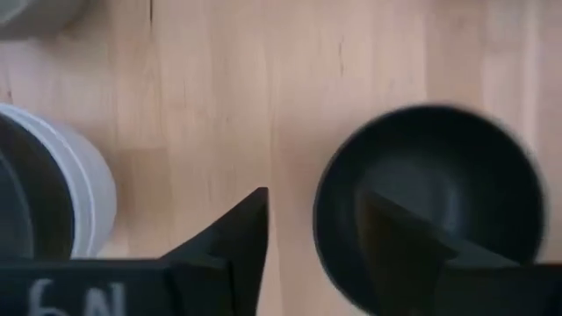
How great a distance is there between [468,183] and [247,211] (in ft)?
0.72

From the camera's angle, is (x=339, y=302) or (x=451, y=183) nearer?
(x=451, y=183)

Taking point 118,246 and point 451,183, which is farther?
point 118,246

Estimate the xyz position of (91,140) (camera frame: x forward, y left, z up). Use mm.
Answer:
(252, 168, 16)

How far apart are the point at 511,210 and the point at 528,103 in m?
0.11

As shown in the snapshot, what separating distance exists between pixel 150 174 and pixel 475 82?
11.91 inches

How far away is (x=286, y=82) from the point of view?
249 mm

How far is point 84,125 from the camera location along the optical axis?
0.822 ft

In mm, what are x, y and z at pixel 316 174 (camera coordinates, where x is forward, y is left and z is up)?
(257, -33, -15)

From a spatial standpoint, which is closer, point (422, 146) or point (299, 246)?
point (422, 146)

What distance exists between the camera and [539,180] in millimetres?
190

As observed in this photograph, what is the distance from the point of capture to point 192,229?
261 millimetres

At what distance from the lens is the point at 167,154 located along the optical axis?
0.25 meters

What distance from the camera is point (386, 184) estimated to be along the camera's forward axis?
0.25 meters

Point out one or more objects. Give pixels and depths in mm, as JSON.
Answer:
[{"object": "black bowl", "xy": [435, 197], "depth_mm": 246}, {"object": "tabletop", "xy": [262, 88], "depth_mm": 249}]

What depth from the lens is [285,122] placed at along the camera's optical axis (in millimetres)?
252

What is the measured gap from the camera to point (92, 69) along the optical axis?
246mm
